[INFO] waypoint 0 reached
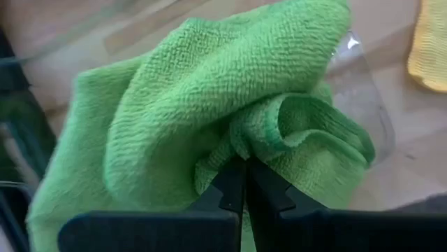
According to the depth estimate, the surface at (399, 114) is 18cm from the camera.
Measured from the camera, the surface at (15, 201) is 21cm away.
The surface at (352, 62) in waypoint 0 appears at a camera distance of 18cm.
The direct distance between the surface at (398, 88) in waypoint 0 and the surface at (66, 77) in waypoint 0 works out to 28cm.
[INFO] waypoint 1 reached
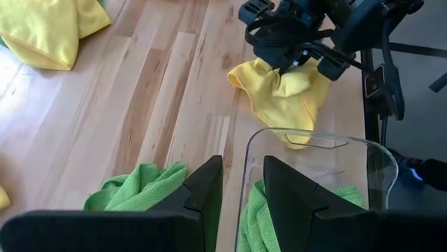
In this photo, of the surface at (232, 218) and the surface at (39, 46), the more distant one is the surface at (39, 46).
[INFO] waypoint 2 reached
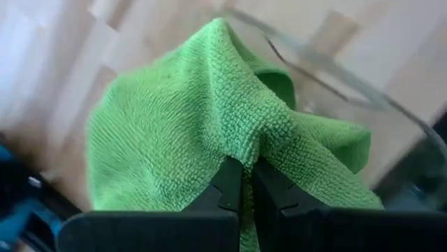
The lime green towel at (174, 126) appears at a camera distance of 11cm.
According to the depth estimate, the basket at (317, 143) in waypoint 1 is 37cm from the camera.
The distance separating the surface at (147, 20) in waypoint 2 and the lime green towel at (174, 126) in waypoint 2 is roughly 19cm.
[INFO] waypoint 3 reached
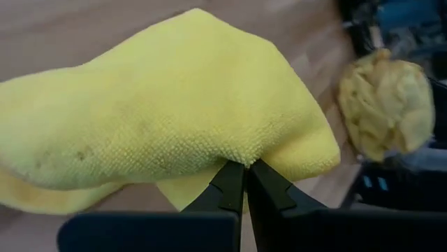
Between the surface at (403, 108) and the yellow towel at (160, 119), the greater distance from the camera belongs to the surface at (403, 108).
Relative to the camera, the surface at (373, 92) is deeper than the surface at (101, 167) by 33cm.
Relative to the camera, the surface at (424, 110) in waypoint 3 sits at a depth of 42cm.
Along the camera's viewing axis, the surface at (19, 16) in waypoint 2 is 28cm out.
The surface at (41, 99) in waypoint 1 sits 40cm from the camera.
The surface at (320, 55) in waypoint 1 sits 30cm from the camera.
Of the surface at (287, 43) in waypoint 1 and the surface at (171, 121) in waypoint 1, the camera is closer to the surface at (287, 43) in waypoint 1.
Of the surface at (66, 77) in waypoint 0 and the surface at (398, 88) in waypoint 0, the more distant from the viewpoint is the surface at (66, 77) in waypoint 0.
